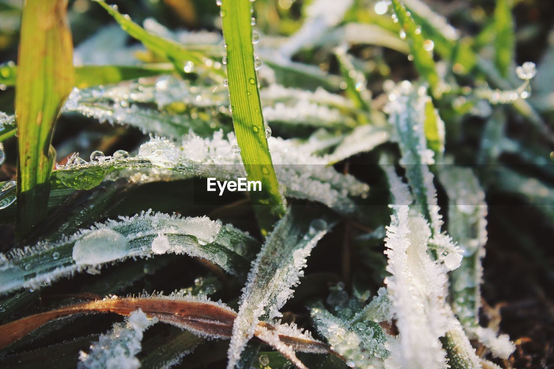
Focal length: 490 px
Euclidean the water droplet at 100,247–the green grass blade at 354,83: 2.1 inches
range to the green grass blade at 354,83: 3.5 inches
